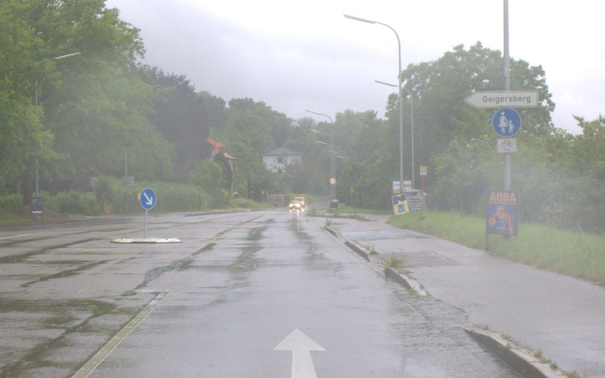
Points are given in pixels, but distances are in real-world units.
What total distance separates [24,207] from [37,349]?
6823 centimetres

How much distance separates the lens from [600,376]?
9.81 metres

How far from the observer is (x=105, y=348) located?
1268 cm

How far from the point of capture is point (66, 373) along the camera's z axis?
11.0m

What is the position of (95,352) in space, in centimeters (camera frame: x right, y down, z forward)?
(-188, 148, 1230)

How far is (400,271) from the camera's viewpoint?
2393cm

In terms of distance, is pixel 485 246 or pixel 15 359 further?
pixel 485 246

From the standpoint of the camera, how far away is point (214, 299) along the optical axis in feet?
60.4

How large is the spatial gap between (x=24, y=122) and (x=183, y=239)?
799 inches

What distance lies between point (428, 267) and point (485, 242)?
20.8 ft

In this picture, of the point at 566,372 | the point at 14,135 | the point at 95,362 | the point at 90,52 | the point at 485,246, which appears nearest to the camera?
the point at 566,372

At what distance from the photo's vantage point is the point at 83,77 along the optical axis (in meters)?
79.0

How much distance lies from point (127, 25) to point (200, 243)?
44.2 meters

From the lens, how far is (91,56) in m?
77.7

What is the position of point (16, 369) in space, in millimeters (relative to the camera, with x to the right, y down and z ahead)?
(-2417, 1513, 11446)

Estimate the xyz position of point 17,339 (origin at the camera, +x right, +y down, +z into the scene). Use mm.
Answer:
(-2823, 1477, 13405)

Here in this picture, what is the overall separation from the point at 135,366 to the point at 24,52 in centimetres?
4801

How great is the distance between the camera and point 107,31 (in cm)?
7695

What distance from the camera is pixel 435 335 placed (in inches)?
542

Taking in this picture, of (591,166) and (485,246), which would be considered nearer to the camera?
(485,246)

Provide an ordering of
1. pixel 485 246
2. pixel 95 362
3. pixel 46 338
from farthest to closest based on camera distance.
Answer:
pixel 485 246
pixel 46 338
pixel 95 362

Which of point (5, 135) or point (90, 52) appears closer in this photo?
point (5, 135)

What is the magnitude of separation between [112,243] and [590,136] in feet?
120
